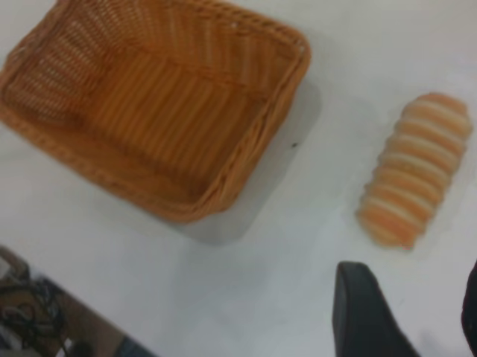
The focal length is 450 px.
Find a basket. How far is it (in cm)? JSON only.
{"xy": [187, 213], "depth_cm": 36.5}
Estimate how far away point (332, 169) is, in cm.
44.8
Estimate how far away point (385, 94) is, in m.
0.46
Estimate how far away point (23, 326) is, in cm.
147.2
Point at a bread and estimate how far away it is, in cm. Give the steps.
Location: (416, 179)
Opposite edges: (379, 243), (450, 96)
Apparent span = √((450 − 379)² + (243 − 96)²) = 163 px
True span ≈ 15.0 cm
Depth = focal length × true span ÷ apparent span = 450 × 15.0 ÷ 163 = 41.4 cm
